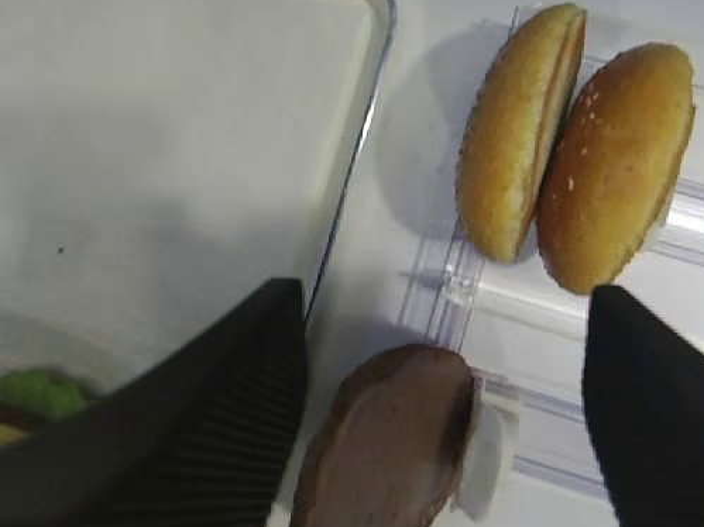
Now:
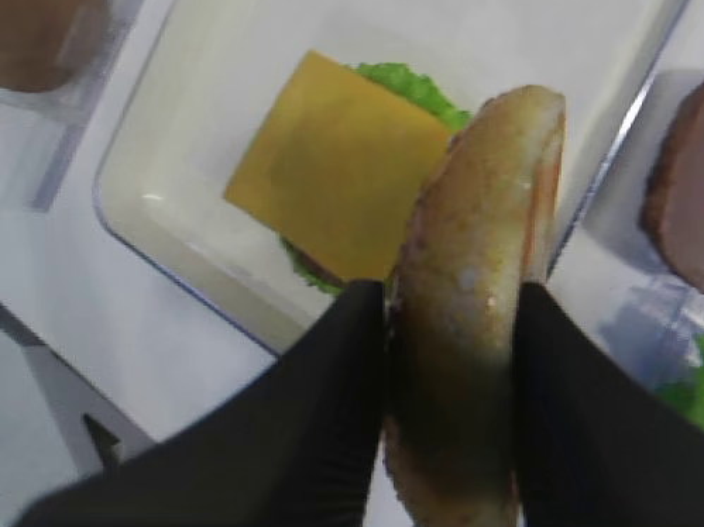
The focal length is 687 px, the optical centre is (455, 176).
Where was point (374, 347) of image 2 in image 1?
on the gripper
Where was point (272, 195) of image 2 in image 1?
out of view
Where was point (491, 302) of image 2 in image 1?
out of view
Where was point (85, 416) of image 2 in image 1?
out of view
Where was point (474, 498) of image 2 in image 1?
out of view
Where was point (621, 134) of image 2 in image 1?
hidden
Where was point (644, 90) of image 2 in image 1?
hidden
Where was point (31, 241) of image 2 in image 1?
out of view
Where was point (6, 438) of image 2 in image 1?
out of view
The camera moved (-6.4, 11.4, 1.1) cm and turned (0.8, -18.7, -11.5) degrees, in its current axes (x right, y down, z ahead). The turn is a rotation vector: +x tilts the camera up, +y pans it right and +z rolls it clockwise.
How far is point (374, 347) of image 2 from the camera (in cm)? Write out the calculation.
Match in image 1: it moves with the camera, so can't triangulate
Depth by eye ≈ 10.4 cm
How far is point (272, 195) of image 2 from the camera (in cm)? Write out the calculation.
Match in image 1: out of view, so can't triangulate
Depth by eye ≈ 31.1 cm
